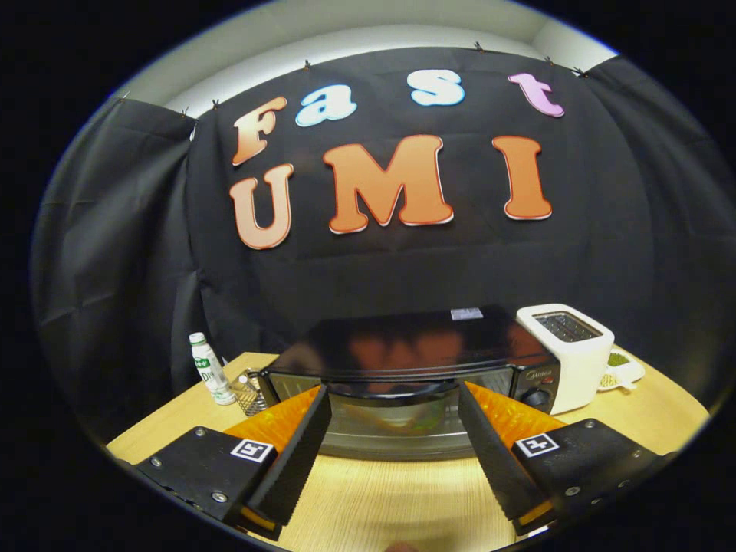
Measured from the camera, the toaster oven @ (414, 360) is 22.7 cm away.
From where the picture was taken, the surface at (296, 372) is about 22.9 cm away.
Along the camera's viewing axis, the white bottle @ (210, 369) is 38.5 cm out.
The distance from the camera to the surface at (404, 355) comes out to 24.4 cm.
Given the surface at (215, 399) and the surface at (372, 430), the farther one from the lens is the surface at (215, 399).
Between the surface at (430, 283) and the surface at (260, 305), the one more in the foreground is the surface at (430, 283).
